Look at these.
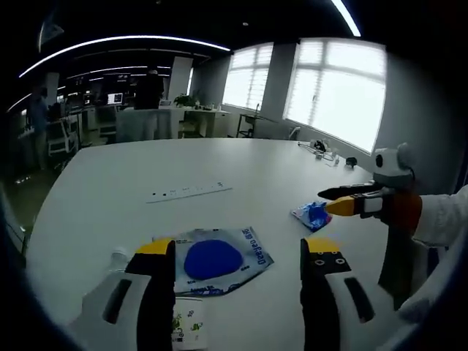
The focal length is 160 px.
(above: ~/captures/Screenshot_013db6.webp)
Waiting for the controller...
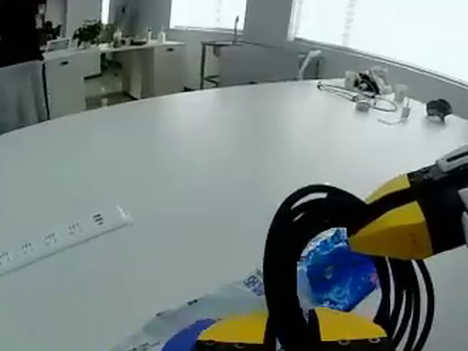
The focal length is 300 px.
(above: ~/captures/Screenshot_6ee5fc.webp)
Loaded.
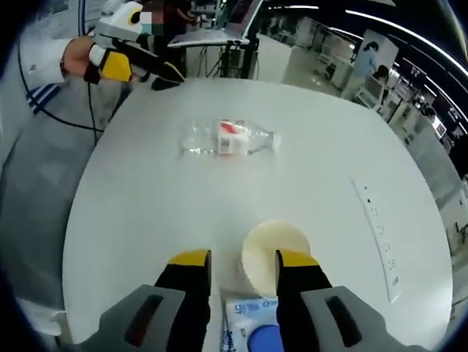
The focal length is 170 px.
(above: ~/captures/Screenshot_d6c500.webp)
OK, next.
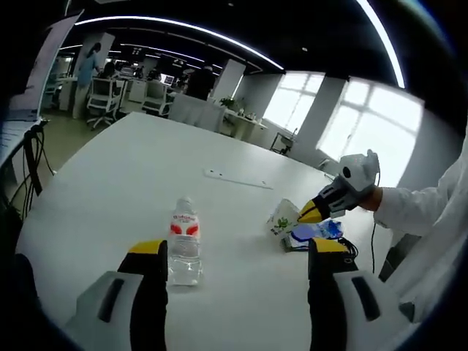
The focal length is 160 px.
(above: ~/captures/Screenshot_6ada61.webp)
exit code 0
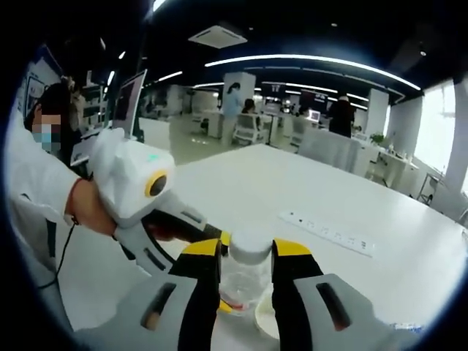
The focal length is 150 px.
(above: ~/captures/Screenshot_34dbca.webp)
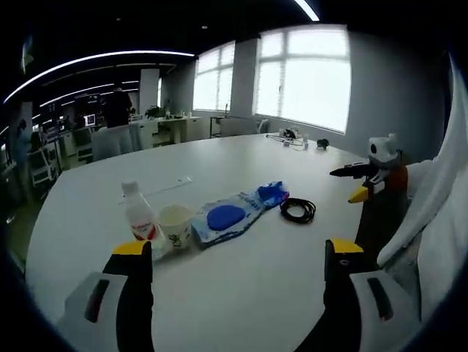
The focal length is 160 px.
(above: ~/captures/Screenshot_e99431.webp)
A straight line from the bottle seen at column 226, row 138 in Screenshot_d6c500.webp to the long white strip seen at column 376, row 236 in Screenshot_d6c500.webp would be 346 millimeters long.
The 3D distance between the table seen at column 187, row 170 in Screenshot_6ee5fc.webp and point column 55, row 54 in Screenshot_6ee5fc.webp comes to 3056 millimeters.
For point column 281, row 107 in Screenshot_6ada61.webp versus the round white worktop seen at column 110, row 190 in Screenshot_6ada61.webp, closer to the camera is the round white worktop seen at column 110, row 190 in Screenshot_6ada61.webp.
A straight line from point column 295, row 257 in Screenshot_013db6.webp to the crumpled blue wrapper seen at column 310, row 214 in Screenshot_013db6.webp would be 159 millimeters long.
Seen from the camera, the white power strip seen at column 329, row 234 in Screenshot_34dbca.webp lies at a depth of 324 millimeters.
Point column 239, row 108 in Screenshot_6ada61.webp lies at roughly 3394 millimeters from the camera.
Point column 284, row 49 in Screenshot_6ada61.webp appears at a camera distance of 3126 millimeters.
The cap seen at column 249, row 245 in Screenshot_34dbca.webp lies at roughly 99 millimeters from the camera.
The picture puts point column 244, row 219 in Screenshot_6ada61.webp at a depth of 387 millimeters.
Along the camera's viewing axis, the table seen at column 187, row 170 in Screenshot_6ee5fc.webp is 558 millimeters out.
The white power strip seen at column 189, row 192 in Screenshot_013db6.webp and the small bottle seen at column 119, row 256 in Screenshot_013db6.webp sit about 301 millimeters from each other.
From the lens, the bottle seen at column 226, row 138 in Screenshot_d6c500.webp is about 264 millimeters away.
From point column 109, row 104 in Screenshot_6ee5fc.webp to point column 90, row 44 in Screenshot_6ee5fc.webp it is 936 millimeters.
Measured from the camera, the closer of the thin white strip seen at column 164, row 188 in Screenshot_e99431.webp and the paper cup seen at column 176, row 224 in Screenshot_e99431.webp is the paper cup.
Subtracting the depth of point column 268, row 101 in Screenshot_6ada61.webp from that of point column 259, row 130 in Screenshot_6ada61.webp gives -952 millimeters.
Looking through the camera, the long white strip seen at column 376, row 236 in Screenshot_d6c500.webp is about 223 millimeters away.
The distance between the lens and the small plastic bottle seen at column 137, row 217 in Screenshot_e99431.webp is 216 millimeters.
